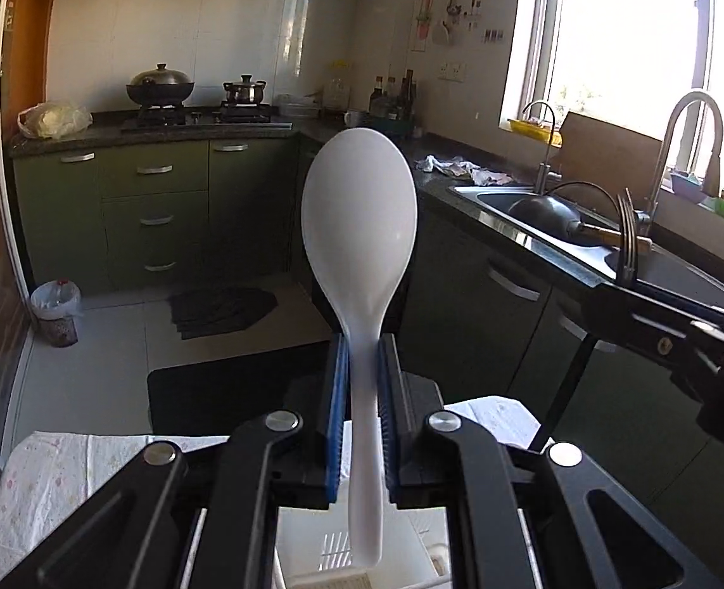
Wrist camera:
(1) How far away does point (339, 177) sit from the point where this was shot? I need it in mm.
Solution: 136
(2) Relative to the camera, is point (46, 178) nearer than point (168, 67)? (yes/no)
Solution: Yes
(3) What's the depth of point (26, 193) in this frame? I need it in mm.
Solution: 1081
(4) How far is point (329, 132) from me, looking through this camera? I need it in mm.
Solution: 1550
